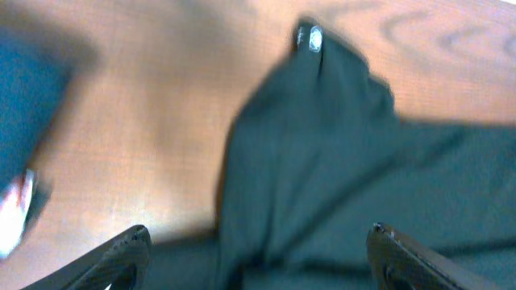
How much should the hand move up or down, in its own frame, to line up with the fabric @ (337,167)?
down 3.4 inches
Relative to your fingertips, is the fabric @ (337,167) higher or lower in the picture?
higher
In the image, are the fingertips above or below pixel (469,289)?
above
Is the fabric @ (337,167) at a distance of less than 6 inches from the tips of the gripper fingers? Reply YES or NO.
NO
